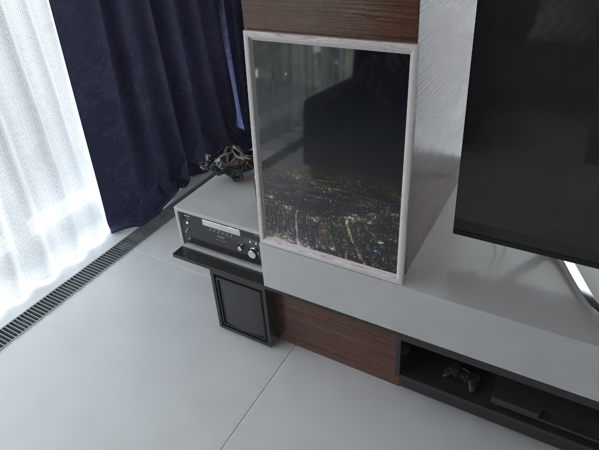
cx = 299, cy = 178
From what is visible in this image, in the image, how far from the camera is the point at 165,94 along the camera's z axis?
280cm

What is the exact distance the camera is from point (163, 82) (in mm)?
2768

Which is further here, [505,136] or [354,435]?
[354,435]

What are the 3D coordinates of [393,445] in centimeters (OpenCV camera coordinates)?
(30, 84, 162)

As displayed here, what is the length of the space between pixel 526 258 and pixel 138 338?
149 cm

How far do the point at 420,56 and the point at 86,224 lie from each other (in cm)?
199

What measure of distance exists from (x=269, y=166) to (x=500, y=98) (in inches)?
27.1

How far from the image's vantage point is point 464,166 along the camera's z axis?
1467 millimetres

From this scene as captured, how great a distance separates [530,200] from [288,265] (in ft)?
2.54

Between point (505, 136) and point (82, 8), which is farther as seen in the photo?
point (82, 8)

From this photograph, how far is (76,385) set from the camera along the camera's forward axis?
6.22 ft

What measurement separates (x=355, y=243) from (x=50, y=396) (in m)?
1.26

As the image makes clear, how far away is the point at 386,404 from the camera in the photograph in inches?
69.1

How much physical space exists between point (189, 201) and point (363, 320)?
812 millimetres

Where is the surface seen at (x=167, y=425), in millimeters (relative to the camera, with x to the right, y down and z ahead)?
(-445, 826, 1735)

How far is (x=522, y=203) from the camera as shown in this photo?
143cm

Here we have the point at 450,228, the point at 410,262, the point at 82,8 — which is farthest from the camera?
the point at 82,8

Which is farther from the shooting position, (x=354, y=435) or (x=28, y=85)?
(x=28, y=85)

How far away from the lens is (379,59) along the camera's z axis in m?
1.27

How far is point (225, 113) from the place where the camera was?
342 cm

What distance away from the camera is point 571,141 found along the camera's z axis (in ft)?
4.24

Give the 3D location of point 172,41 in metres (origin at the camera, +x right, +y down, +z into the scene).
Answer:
(-0.69, -0.74, 2.80)

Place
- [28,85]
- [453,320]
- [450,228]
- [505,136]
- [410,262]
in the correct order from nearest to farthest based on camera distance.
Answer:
[505,136] < [453,320] < [410,262] < [450,228] < [28,85]
